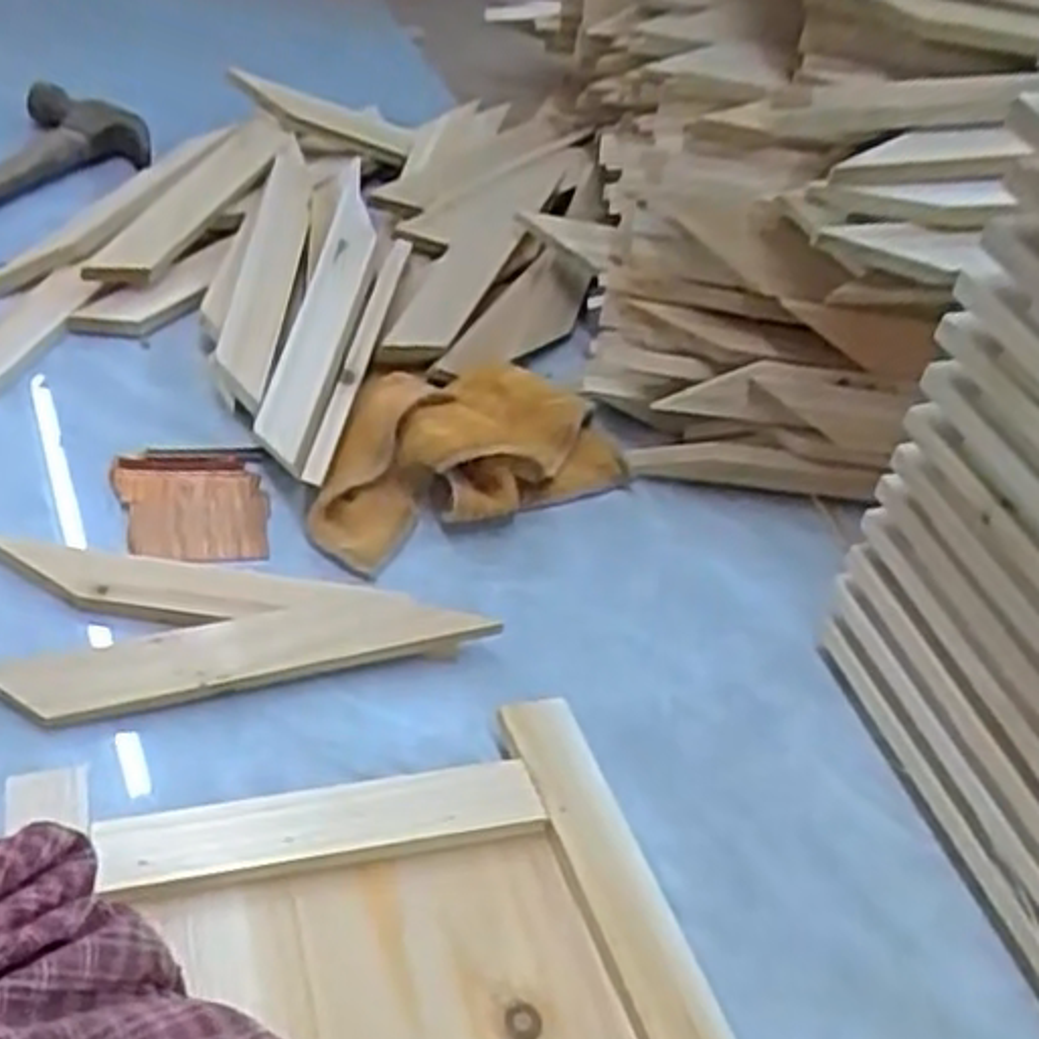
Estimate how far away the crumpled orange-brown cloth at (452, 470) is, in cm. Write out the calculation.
Opposite edges: (309, 539), (605, 431)
Actual size: about 14.9 cm
Size in pixels = sqrt((605 - 309)^2 + (539 - 431)^2) = 315 px
Focal length: about 1210 px
Distance = focal length * actual size / size in pixels = 1210 * 14.9 / 315 = 57.2 cm
